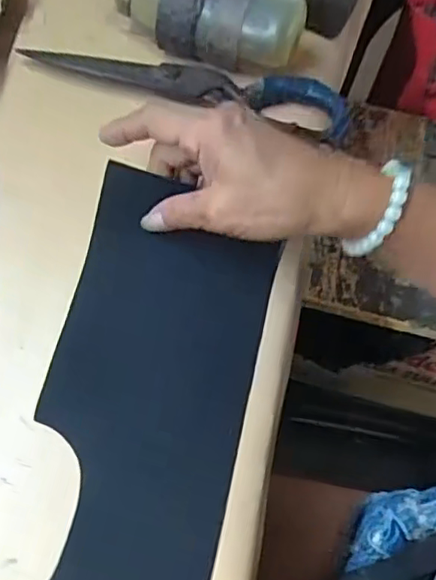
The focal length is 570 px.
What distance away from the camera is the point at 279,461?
2.673 feet

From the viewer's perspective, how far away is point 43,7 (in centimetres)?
48.1

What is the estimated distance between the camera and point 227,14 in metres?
0.430

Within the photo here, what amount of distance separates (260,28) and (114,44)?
11.2 centimetres

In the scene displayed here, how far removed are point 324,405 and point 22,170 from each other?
50.6 cm

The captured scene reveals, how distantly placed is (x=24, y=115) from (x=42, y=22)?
0.091m

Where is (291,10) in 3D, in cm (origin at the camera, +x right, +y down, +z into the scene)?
(4.2, -17.1, 44.1)

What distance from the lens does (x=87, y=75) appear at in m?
0.441

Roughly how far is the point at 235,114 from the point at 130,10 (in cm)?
17.5

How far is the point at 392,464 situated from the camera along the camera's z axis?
82.1cm

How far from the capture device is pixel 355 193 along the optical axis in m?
0.328

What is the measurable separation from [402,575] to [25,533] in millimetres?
230

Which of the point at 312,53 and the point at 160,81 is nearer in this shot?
the point at 160,81

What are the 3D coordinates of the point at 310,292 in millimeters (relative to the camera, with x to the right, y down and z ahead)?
(79, 9, 542)

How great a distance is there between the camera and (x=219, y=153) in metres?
0.327

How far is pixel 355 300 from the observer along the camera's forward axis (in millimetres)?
543

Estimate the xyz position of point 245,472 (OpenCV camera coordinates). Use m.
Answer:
(0.016, 0.102, 0.310)

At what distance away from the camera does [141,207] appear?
0.370 metres

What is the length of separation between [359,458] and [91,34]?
2.044 feet
